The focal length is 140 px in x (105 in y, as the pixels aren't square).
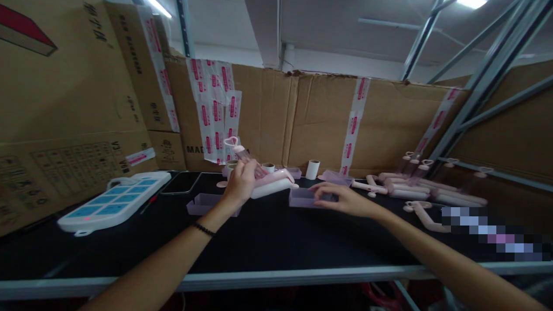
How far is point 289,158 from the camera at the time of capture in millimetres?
582

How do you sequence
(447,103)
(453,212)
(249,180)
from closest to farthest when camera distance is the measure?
(249,180)
(453,212)
(447,103)

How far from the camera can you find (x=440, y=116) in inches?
19.89

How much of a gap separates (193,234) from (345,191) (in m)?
0.291

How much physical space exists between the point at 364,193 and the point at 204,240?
53.0 centimetres

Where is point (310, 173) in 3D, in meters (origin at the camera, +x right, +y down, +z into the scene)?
(0.145, 0.097, 0.576)

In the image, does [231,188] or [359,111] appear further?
[359,111]

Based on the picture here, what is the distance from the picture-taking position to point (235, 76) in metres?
0.447

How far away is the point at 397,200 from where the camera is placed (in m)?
0.466

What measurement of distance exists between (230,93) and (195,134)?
0.229 meters

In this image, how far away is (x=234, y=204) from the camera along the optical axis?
0.837ft

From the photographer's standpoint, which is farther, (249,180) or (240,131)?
(240,131)

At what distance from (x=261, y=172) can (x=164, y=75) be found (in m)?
0.473

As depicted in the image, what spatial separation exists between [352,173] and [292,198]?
401mm

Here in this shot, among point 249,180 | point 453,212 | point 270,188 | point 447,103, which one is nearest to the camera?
point 249,180

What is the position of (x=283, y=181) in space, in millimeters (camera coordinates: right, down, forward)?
(18, 75, 307)

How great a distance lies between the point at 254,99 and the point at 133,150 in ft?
1.480

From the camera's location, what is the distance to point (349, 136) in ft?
1.776

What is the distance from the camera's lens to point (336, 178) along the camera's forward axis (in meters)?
0.552

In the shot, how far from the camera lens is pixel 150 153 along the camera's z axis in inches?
21.81

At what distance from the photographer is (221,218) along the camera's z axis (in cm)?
24.7

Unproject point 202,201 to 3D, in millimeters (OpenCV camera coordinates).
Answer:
(-187, 157, 379)
